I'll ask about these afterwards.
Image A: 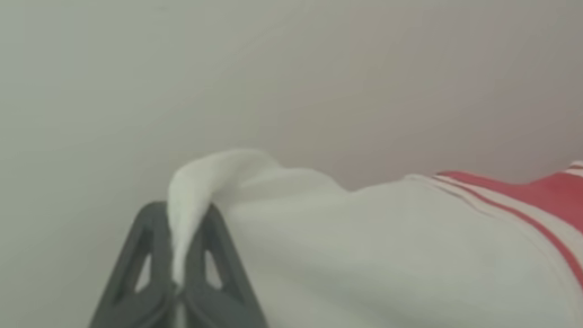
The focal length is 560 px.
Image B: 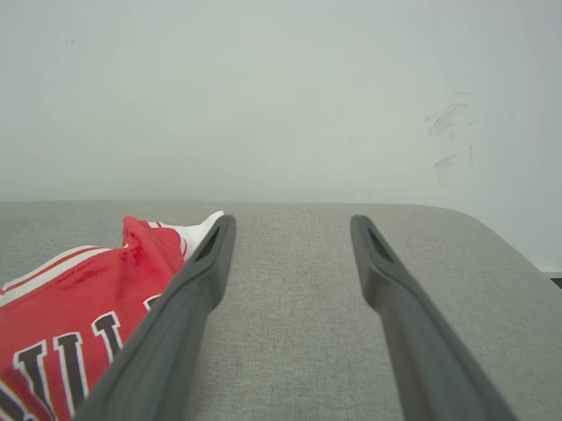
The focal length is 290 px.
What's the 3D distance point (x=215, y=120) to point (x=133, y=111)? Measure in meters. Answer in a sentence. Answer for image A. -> A straight line from point (x=215, y=120) to point (x=133, y=111) would be 0.043 m long.
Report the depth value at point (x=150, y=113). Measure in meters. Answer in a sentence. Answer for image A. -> The depth at point (x=150, y=113) is 0.279 m.
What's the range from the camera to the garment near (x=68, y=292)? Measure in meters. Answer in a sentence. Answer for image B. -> From where the picture was taken, the garment near (x=68, y=292) is about 0.181 m away.
